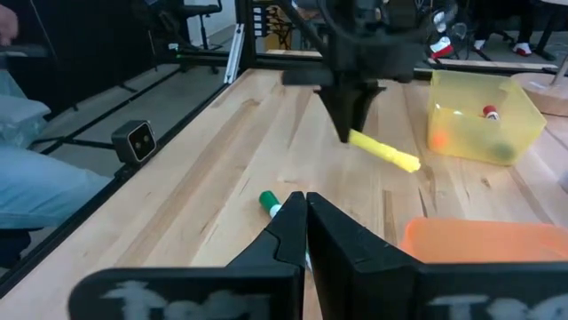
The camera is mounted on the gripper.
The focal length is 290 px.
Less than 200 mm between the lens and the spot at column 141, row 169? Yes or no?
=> no
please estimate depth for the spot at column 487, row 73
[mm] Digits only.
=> 650
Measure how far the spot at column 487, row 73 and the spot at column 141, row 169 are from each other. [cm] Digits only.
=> 73.8
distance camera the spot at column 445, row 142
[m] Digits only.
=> 0.401
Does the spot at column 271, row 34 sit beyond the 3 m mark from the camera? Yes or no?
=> no
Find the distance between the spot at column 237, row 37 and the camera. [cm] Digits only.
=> 69.4
